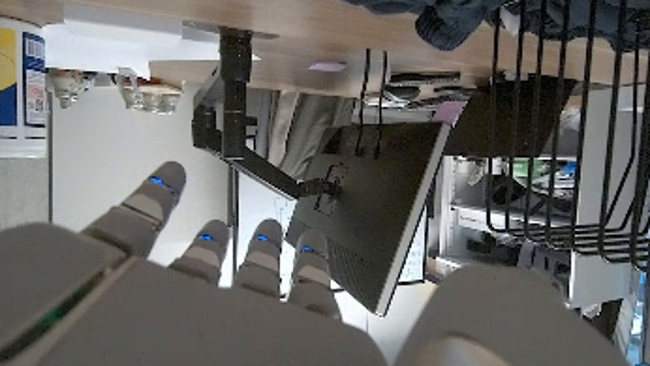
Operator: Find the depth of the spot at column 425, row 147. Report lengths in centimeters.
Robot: 81.3 cm, roughly.
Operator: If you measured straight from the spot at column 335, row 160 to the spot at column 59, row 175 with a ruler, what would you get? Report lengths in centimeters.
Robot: 151.8 cm or so.
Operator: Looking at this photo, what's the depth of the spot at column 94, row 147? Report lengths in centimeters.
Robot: Roughly 200.9 cm.
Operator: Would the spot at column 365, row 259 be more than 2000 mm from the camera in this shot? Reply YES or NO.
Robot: NO.
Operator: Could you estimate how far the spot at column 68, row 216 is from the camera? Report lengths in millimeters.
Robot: Its depth is about 1991 mm.
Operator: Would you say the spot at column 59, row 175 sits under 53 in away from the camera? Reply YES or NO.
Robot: NO.
